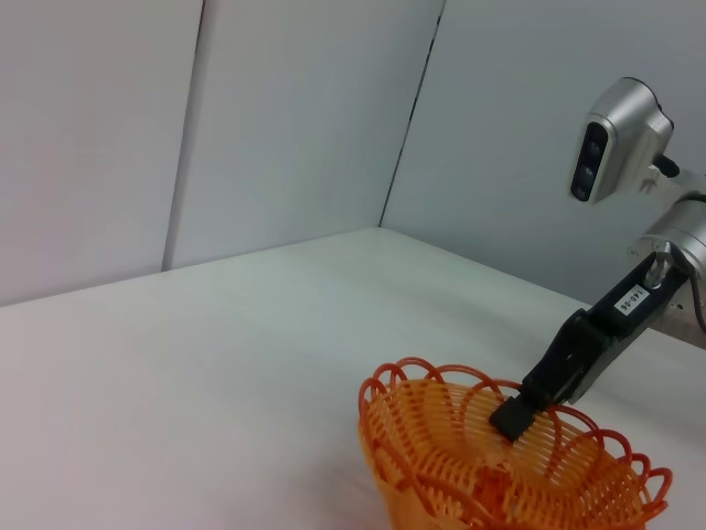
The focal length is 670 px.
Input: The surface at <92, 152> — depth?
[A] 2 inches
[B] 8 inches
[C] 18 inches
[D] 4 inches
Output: C
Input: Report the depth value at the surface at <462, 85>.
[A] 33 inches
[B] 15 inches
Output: A
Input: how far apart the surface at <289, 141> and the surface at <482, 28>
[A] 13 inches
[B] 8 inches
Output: A
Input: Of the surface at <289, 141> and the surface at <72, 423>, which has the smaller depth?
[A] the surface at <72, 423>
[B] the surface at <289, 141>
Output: A
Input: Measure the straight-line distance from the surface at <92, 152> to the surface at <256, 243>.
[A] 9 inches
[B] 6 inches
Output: A
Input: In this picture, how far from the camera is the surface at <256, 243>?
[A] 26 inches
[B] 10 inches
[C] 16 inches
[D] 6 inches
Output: A
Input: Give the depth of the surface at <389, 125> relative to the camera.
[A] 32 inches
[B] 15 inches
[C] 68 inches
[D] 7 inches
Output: A
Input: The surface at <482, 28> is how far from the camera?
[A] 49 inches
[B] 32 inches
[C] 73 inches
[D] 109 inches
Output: B
